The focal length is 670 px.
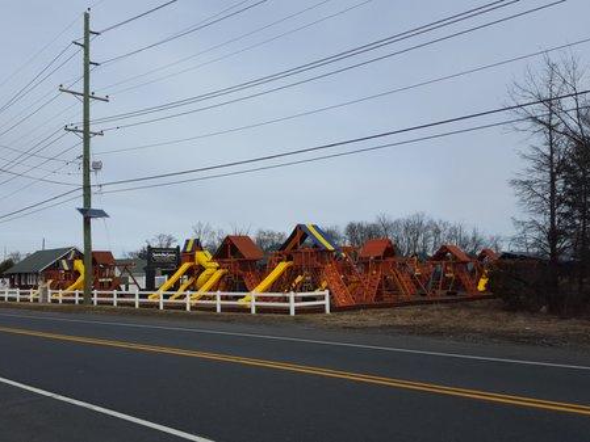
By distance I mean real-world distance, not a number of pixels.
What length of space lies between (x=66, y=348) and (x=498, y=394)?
31.7 ft

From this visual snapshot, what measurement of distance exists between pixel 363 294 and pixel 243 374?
22022 mm

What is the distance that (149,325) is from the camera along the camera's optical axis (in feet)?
70.1

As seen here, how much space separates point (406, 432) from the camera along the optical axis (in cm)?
679

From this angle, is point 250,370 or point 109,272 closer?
point 250,370

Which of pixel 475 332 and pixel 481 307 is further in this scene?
pixel 481 307

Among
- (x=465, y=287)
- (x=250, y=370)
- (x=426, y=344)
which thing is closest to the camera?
(x=250, y=370)

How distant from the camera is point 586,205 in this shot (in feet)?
102

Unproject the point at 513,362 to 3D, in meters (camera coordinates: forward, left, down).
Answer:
(12.00, -3.83, 2.50)

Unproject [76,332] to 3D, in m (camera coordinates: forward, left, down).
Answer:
(18.77, 6.23, 3.20)

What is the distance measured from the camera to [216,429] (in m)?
6.97

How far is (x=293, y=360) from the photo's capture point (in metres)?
12.4

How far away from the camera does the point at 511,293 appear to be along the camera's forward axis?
2800 cm

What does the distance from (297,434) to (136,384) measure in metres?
3.82

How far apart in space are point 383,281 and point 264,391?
2591 centimetres

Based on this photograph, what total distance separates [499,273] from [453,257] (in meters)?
15.4

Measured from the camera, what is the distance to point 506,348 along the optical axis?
1456cm

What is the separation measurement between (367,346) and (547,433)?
7954mm

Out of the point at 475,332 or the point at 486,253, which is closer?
the point at 475,332

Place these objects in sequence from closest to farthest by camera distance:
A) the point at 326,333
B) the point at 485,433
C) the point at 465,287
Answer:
the point at 485,433, the point at 326,333, the point at 465,287

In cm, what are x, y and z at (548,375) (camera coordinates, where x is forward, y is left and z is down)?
(1045, -387, 237)

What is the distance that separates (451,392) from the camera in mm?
8887

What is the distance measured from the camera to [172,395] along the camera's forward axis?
8852 mm
